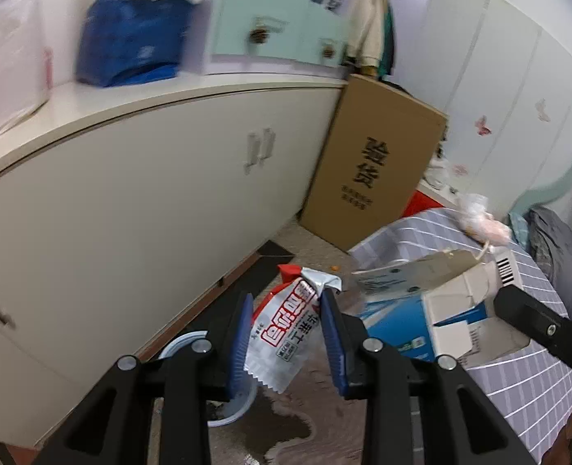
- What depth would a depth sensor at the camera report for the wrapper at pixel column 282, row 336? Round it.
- ~0.12 meters.
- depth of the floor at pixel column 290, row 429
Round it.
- ~0.64 meters.
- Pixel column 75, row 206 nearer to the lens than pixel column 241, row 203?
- Yes.
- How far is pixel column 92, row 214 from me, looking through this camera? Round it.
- ~0.33 meters.
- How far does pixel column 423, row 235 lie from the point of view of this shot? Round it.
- ~0.31 meters.
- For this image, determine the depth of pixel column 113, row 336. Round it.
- ~0.51 meters.
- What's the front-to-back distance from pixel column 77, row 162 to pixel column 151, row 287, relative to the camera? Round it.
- ~0.32 meters.
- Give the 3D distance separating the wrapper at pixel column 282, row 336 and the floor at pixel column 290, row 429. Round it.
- ~0.78 meters.
